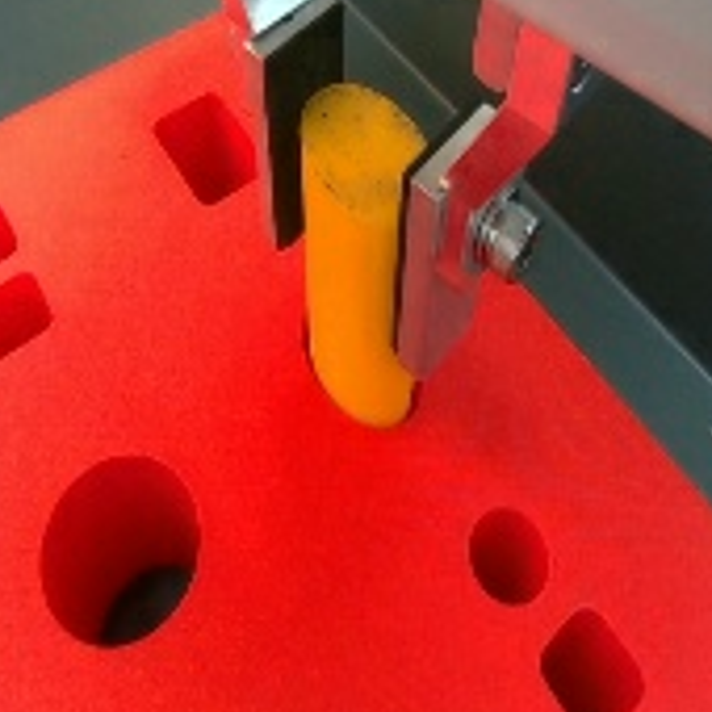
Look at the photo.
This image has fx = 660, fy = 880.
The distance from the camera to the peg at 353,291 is thirteen centimetres.
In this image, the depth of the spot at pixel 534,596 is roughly fifteen centimetres.
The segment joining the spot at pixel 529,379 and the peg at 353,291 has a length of six centimetres.
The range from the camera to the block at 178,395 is sixteen centimetres.
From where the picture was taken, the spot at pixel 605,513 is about fifteen centimetres away.
